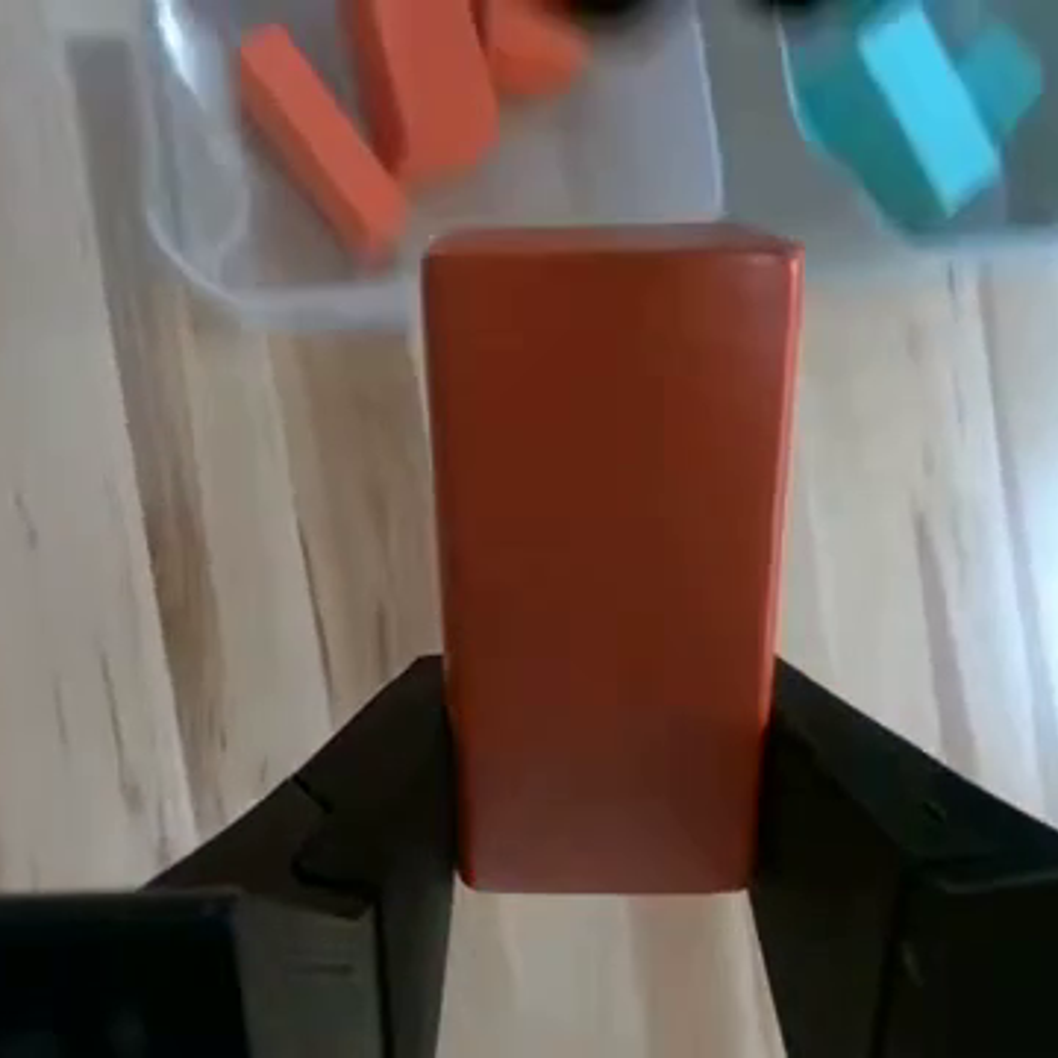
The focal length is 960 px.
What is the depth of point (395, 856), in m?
0.070
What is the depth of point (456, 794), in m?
0.088
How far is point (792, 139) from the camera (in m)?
0.278
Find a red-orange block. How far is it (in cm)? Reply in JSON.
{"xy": [609, 530], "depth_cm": 7.7}
